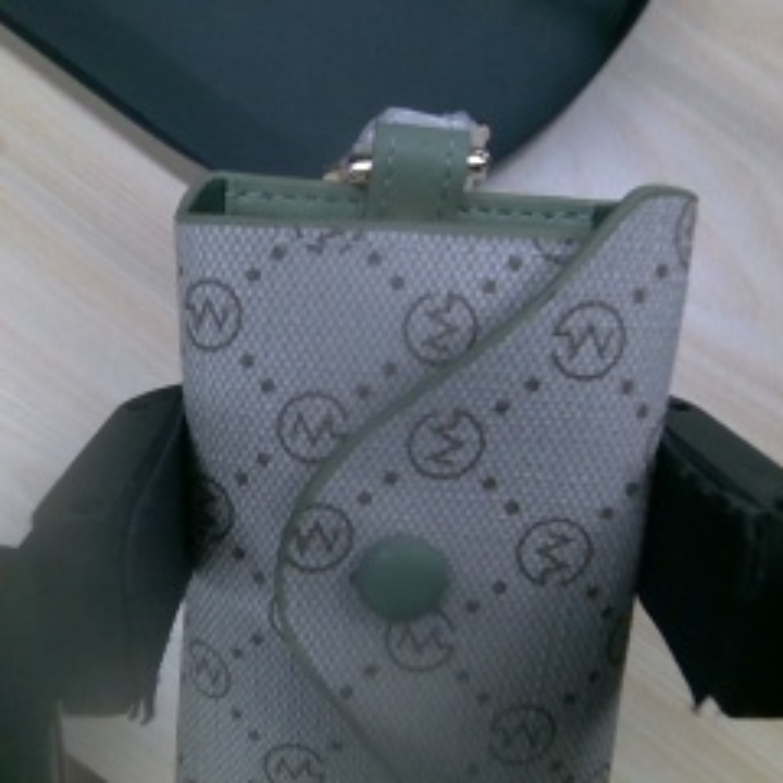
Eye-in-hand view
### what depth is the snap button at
3.1in

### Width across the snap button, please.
0.4in

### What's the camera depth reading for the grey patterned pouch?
3.0in

